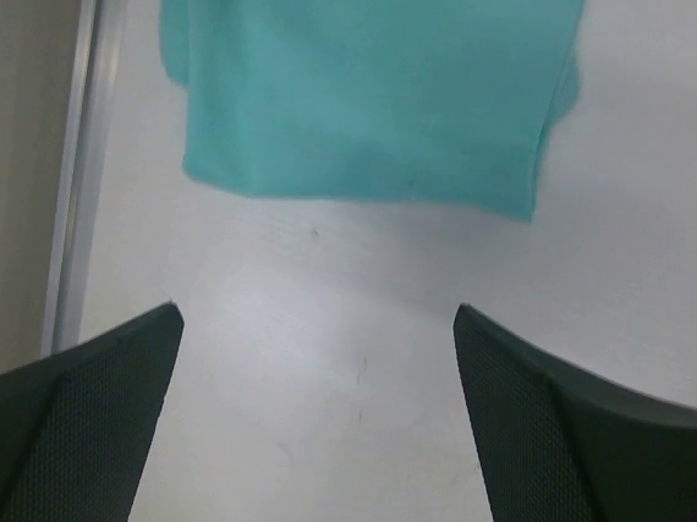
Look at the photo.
From the viewpoint of this photo, the teal t-shirt seen at (371, 80) is 258 mm away.
The Euclidean distance from the spot at (413, 34) to the teal t-shirt seen at (371, 80) measures 31 mm.
The depth at the metal rail seen at (76, 143) is 331 mm.
